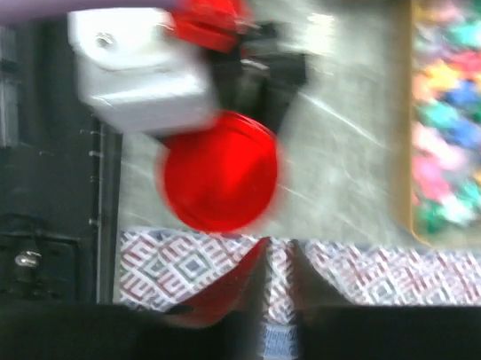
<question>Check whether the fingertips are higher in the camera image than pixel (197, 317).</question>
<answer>Yes.</answer>
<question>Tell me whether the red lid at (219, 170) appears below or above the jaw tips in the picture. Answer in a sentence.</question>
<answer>In the picture, the red lid at (219, 170) is above the jaw tips.</answer>
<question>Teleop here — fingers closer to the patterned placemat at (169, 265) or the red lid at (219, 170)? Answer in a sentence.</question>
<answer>It's the red lid.</answer>
